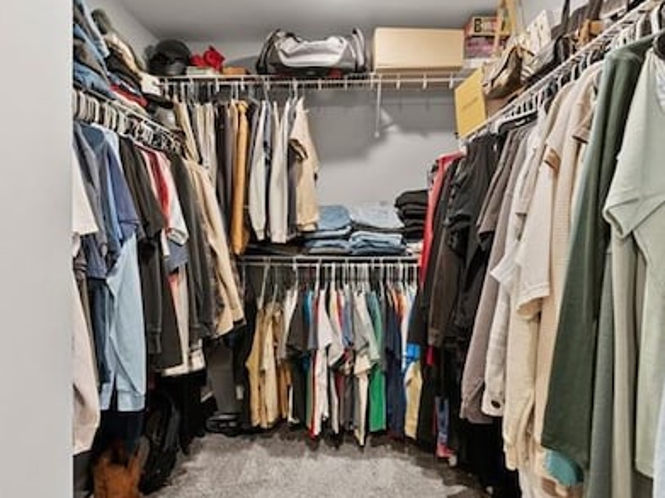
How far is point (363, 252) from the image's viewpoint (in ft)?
7.64

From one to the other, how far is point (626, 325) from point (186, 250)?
1.44 m

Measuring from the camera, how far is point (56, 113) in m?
0.63

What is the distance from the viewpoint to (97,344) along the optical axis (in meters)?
1.23

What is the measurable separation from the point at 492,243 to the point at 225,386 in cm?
187

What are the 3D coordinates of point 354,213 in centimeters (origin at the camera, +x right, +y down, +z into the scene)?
(13, -21, 249)

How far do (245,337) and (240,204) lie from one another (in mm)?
722

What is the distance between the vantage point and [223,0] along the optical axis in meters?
2.19

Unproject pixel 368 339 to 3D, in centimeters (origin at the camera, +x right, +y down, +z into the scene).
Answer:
(18, 44, 219)

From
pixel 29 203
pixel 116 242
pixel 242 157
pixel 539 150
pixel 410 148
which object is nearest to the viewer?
pixel 29 203

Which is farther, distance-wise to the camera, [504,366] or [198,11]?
[198,11]

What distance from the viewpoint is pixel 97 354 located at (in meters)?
1.23

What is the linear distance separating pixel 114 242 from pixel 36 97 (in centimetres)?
72

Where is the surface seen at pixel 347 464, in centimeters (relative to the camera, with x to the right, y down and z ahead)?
(7, 100, 209)

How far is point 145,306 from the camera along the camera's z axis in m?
1.42

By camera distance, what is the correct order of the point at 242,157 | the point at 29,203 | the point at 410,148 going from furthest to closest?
the point at 410,148
the point at 242,157
the point at 29,203

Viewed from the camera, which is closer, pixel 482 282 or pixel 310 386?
pixel 482 282

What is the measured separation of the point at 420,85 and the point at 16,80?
7.55ft

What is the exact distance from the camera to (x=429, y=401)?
2.07 m

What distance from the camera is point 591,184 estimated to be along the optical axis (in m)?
0.75

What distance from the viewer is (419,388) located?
84.7 inches

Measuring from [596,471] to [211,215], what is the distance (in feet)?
5.40

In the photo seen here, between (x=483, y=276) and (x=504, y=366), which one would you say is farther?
(x=483, y=276)
